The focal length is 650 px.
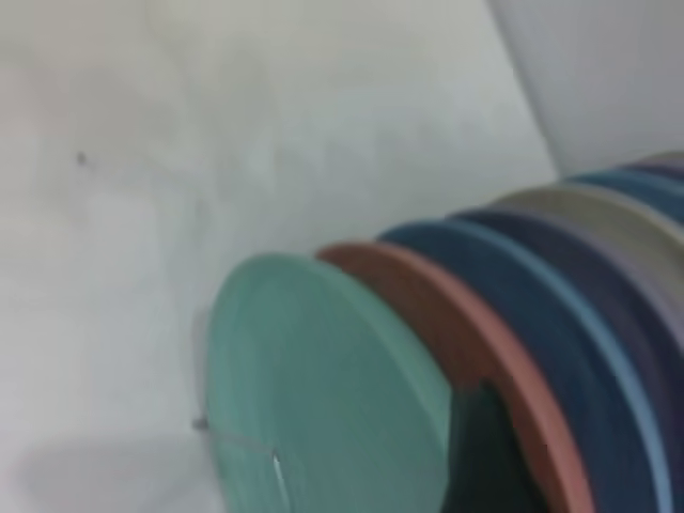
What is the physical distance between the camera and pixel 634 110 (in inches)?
19.56

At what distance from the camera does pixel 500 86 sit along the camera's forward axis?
1.642 feet

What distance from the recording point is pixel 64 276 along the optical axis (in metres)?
0.341

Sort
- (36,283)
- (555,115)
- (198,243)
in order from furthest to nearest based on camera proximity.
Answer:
(555,115)
(198,243)
(36,283)

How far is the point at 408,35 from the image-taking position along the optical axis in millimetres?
471

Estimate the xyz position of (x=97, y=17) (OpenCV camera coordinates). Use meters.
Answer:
(-0.136, -0.140, 0.375)

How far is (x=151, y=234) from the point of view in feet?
1.194

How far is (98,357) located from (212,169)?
0.410 feet

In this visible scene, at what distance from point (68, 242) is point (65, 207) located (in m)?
0.019

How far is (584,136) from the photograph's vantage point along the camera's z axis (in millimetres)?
525

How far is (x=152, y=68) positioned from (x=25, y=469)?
0.228 metres

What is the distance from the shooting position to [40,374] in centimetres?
32.8

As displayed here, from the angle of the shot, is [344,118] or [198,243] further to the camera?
[344,118]

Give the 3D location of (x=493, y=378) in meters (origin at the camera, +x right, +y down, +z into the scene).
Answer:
(0.049, 0.036, 0.202)

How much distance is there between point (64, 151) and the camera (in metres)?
0.353

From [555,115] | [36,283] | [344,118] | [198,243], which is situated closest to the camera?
[36,283]

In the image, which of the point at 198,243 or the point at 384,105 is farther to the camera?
the point at 384,105

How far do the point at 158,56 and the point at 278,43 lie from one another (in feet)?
0.260

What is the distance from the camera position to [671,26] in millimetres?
453

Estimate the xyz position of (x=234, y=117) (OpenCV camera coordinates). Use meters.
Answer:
(-0.062, -0.089, 0.399)

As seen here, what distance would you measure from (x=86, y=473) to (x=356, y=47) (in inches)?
12.34
